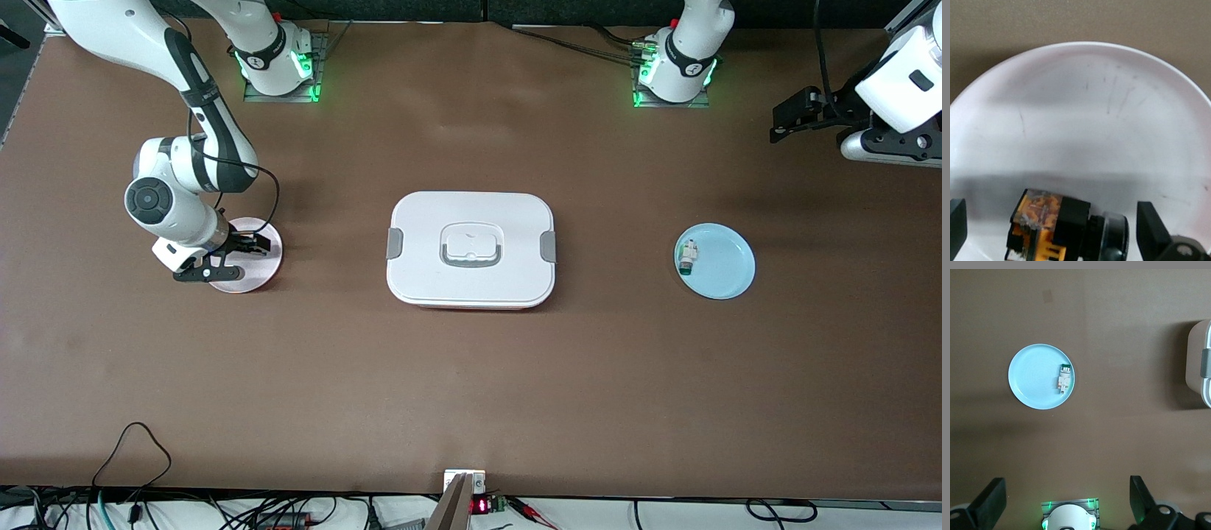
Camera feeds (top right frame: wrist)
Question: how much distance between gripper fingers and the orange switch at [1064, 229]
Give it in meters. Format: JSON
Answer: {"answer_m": 0.012}

